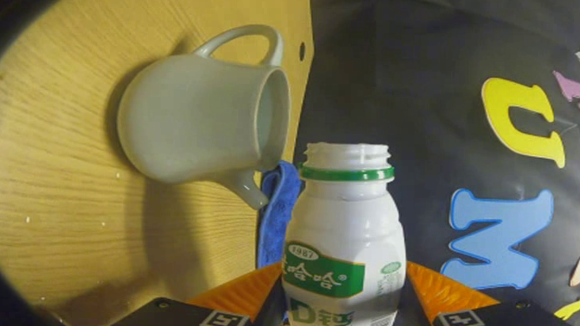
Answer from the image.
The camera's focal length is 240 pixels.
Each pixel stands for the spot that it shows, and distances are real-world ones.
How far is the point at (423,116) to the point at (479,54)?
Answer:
It comes to 0.326 m.
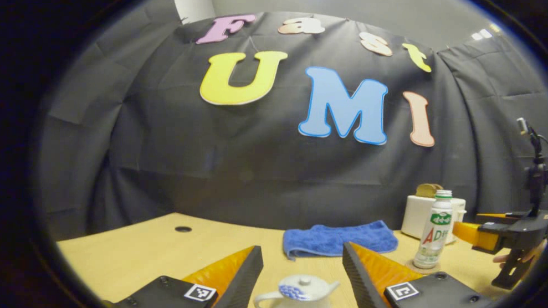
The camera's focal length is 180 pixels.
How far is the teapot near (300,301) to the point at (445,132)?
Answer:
It comes to 0.969 m.
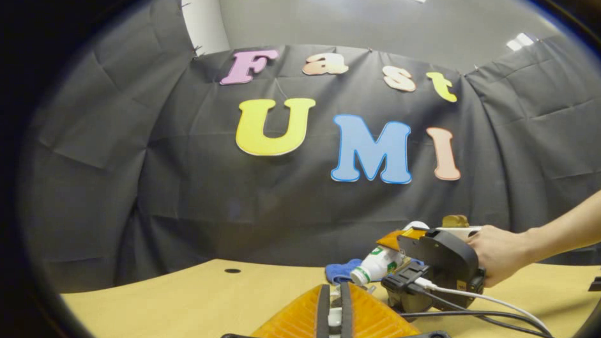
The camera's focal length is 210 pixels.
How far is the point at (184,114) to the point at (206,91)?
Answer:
It comes to 0.184 m.
